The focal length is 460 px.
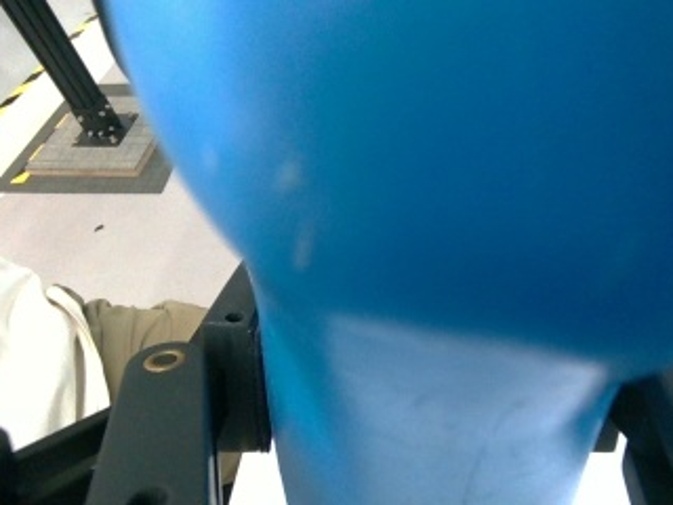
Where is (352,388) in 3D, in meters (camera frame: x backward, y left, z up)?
(-0.066, -0.002, -0.019)

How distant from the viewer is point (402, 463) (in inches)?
2.95

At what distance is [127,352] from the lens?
42.9cm

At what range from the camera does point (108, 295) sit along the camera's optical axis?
133.3 centimetres

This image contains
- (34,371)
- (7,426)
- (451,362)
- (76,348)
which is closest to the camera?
(451,362)

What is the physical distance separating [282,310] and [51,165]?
2.101 m

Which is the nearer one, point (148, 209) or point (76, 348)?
point (76, 348)

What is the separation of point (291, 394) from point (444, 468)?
2.8 centimetres

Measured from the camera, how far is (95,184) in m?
1.693

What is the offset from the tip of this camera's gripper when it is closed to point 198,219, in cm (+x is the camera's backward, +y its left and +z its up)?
(-138.0, 45.5, 11.2)

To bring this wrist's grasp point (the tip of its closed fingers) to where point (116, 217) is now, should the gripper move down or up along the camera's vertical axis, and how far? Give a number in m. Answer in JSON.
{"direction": "up", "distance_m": 0.123}

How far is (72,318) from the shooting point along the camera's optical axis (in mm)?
402

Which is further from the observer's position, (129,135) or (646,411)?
(129,135)

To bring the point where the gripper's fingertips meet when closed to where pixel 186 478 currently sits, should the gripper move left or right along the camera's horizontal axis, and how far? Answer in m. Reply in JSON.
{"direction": "left", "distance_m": 0.030}

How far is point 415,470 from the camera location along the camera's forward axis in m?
0.076

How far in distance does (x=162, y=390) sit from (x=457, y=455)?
4.7cm

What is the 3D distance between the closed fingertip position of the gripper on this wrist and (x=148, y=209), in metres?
1.591

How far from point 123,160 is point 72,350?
1.570 metres

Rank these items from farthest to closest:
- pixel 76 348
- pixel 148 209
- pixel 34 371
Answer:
pixel 148 209, pixel 76 348, pixel 34 371

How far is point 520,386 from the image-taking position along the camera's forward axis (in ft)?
0.201

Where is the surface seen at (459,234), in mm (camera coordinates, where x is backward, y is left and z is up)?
(-47, -13, 2)

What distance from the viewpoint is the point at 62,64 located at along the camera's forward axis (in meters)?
1.782

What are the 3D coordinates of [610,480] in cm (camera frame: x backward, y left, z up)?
(-22.4, -13.9, -11.6)

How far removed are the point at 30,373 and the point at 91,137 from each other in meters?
1.831

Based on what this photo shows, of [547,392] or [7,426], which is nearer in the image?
[547,392]

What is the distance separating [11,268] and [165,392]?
0.394 m

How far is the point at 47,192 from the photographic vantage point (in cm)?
170.5
